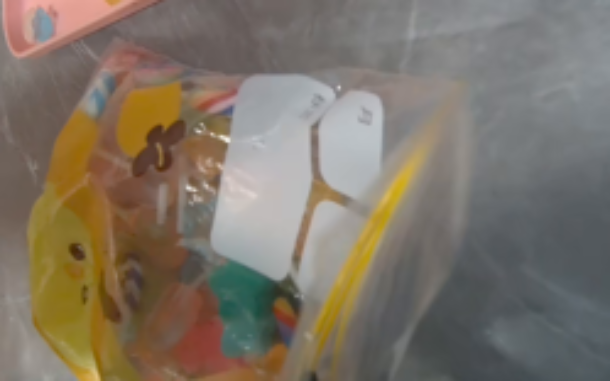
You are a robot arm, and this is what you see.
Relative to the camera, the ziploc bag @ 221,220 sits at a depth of 5.0 in.
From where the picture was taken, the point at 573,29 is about 3.3 in away.
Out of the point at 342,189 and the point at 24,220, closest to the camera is the point at 342,189.
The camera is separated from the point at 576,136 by 3.4 in.
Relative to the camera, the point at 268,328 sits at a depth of 4.7 in.
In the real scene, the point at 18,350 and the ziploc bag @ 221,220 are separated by 12.2 in, point to point.
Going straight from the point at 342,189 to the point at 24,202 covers 11.9 in.
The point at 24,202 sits 12.5 in from the camera.
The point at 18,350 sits 13.4 in from the camera.
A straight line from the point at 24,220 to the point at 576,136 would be 14.1 in long.
